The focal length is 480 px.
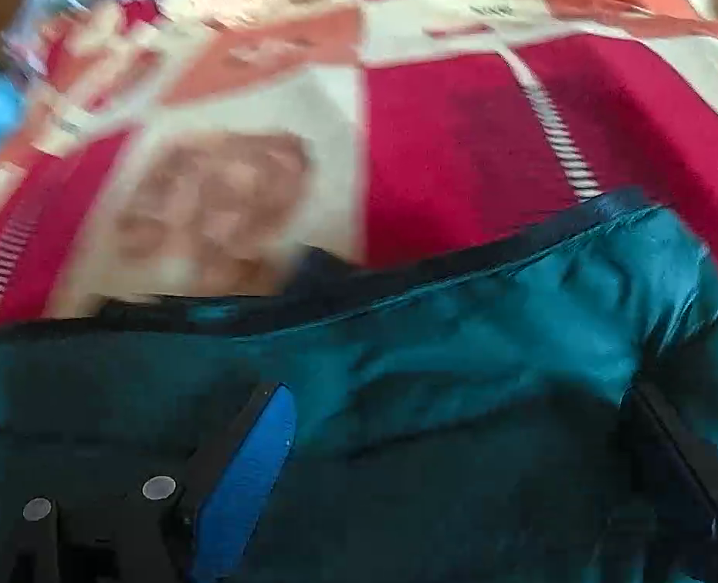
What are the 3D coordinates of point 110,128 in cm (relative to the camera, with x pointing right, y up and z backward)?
(-31.3, 18.9, -50.3)

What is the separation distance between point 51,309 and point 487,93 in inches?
15.09

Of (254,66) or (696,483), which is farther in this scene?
(254,66)

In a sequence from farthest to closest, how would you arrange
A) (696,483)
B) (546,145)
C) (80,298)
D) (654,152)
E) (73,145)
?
(73,145)
(80,298)
(546,145)
(654,152)
(696,483)

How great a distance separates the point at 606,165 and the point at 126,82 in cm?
66.3

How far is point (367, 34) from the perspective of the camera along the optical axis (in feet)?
1.887

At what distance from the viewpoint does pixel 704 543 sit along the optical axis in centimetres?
6.2

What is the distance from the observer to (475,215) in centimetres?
26.0

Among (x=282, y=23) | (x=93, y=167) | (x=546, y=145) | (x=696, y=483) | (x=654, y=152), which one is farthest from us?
(x=282, y=23)

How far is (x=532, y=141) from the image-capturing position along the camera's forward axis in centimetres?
28.9

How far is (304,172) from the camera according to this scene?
0.325 meters

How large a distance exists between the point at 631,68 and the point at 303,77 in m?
0.293

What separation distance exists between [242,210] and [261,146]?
76mm

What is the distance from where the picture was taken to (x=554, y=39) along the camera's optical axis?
36.3 centimetres

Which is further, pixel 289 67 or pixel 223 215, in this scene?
pixel 289 67

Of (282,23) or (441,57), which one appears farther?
(282,23)

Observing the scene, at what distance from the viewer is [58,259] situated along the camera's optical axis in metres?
0.358

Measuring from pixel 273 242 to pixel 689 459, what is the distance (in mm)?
253

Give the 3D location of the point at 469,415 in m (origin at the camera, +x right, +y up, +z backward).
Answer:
(0.034, -0.040, -0.145)

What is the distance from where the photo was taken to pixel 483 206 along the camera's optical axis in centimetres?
26.3

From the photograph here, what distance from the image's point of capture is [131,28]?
0.727 m

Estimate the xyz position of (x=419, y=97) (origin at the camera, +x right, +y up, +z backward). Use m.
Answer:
(0.044, 0.152, -0.351)
